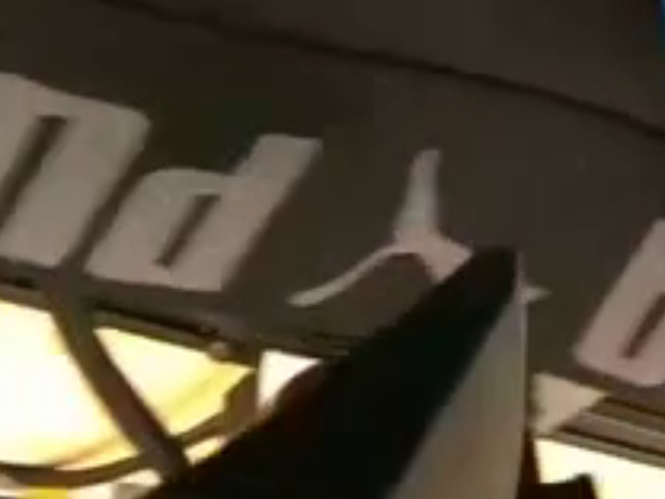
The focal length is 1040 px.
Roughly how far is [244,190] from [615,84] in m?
0.040

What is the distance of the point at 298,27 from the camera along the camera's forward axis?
94 millimetres

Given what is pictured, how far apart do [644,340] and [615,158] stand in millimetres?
33

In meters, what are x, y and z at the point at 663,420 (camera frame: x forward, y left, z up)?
(0.352, -0.114, -0.060)

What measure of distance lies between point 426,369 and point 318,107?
0.034 meters

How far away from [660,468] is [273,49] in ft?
1.062

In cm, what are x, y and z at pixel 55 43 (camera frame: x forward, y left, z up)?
(9.1, 2.2, 1.7)

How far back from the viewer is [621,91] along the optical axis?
0.109m

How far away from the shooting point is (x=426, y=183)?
0.115m

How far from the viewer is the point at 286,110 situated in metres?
0.102

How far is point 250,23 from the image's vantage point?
93 mm

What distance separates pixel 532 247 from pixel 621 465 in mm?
276

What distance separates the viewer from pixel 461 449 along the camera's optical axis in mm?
75

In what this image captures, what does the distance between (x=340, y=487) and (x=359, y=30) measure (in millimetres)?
47

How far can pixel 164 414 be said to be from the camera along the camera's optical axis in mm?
311

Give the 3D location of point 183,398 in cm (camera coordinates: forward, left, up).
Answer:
(30.8, 3.8, -4.0)

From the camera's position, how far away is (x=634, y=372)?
0.466 feet

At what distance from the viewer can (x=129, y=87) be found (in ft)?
0.315
